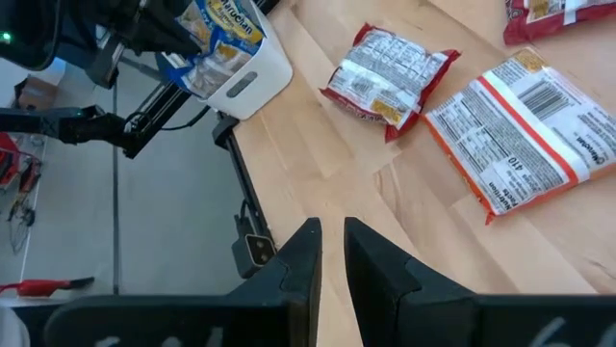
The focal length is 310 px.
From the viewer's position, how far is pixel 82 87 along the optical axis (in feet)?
12.67

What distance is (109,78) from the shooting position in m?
0.35

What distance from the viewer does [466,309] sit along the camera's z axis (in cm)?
4.0

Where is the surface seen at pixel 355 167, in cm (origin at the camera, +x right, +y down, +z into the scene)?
(6.1, -1.0, 37.2)

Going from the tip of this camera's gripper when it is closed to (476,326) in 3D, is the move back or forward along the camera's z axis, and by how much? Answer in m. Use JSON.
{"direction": "back", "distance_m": 0.071}

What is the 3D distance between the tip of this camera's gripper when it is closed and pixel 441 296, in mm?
54

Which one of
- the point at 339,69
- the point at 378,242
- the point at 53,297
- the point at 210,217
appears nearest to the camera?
the point at 378,242

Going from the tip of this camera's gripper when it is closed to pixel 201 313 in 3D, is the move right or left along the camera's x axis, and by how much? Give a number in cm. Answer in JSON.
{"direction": "left", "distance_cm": 2.2}

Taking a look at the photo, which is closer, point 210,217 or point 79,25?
point 79,25

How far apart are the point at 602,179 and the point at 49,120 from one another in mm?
800

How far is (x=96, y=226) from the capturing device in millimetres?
2515

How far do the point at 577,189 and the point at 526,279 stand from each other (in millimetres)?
83

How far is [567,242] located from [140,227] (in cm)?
233.8

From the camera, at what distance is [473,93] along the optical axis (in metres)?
0.28

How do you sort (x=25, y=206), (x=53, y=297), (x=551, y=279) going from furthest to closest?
1. (x=25, y=206)
2. (x=53, y=297)
3. (x=551, y=279)

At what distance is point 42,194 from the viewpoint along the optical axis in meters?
3.57

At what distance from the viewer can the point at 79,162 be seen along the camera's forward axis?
324.7cm

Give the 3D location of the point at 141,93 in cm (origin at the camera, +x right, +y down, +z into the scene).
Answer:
(-147.8, -73.9, 280.7)

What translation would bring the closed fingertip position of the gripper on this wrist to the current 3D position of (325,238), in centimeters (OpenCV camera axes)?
(1.4, 5.4, 25.5)

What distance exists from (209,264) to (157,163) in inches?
41.43

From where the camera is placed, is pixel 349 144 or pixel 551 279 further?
pixel 349 144

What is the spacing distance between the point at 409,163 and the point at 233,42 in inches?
11.00

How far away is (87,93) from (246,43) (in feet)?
13.64

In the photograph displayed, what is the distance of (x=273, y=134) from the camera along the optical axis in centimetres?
47.2

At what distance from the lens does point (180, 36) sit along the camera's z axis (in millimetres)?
385

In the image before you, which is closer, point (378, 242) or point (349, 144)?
point (378, 242)

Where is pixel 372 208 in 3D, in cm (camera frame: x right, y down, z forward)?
(7.5, 3.6, 34.3)
